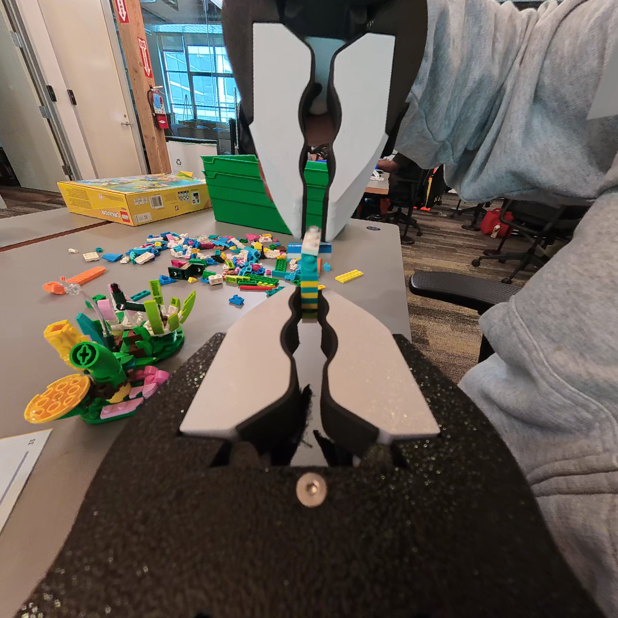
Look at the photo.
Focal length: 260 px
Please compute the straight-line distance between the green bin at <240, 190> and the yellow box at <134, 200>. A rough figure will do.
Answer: 8 inches
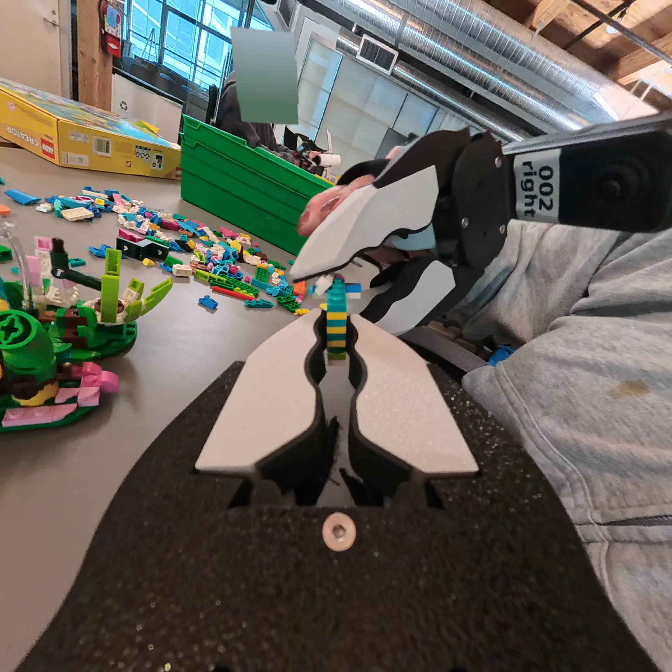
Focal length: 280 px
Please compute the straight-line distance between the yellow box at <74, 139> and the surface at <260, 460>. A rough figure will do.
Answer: 23 inches
